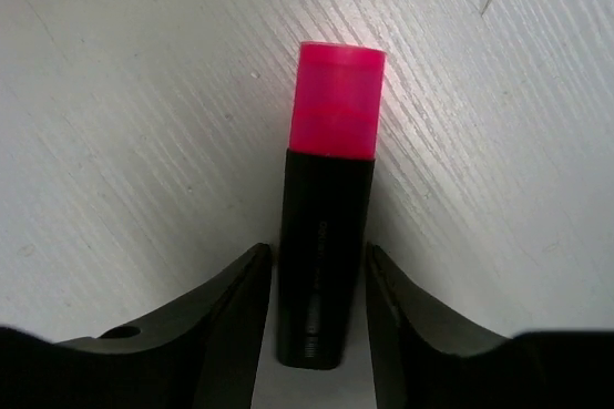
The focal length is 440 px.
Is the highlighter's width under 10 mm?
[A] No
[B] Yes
[A] No

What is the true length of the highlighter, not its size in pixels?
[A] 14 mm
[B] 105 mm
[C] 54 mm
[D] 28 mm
[B] 105 mm

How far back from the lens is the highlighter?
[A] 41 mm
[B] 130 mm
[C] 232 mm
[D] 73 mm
[B] 130 mm

